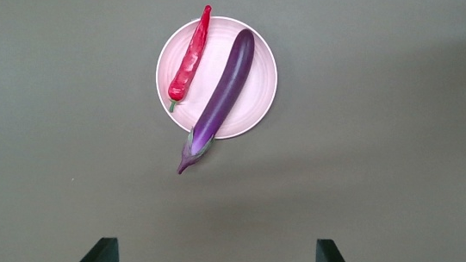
> Quick one: fingertip distance to the red chili near (178, 88)?
Around 40.3 cm
> how far from the eggplant near (199, 141) are the gripper tips right now
Around 36.6 cm
> how far to the pink plate near (255, 101) from the fingertips
Around 40.9 cm
